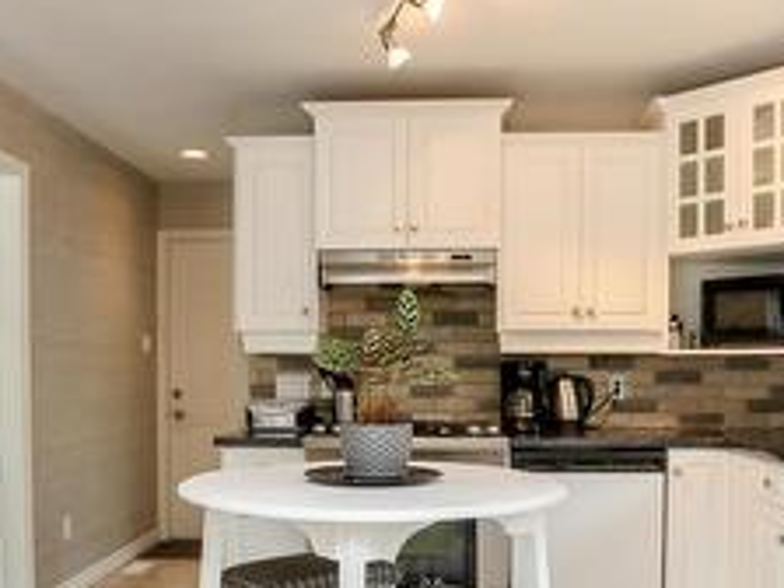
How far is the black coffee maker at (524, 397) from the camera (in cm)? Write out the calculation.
Edges: (524, 359), (524, 434)
Physical size ≈ 35.3 cm
Size in pixels = 434 − 359 = 75 px
Focal length ≈ 880 px
Distance from the camera = focal length × physical size ÷ size in pixels = 880 × 35.3 ÷ 75 = 414.2 cm
